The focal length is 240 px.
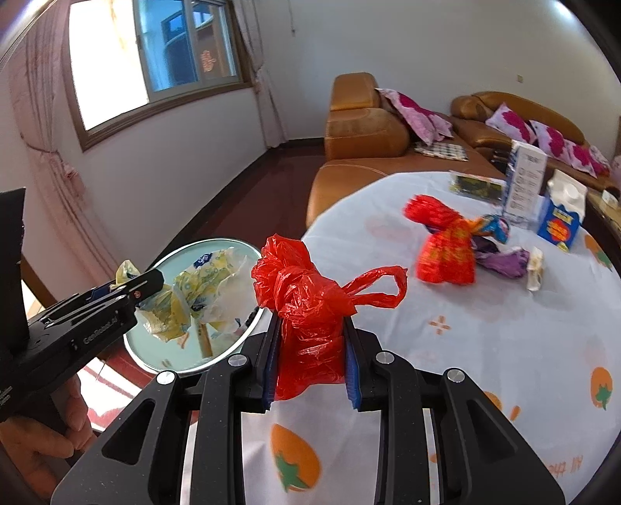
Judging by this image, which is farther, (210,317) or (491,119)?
(491,119)

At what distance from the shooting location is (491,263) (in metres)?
0.21

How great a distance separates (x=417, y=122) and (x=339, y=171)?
706 millimetres

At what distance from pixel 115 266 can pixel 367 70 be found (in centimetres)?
265.1

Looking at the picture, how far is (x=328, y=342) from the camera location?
95 mm

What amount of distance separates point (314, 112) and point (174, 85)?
1.55 metres

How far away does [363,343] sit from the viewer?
0.288 feet

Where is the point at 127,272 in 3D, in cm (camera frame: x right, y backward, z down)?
(-15.2, -16.1, 1.5)

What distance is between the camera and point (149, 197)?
1.11m

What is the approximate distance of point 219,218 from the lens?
171.0 centimetres

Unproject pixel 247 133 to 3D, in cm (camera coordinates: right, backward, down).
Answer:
(-56.6, -202.8, -115.1)

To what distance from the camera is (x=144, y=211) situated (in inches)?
42.97

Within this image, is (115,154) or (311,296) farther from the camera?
(115,154)

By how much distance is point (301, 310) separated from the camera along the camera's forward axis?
0.10 m

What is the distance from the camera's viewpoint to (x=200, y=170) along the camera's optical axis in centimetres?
151.2

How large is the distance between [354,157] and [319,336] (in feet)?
3.93

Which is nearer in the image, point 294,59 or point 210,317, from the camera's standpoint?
point 210,317
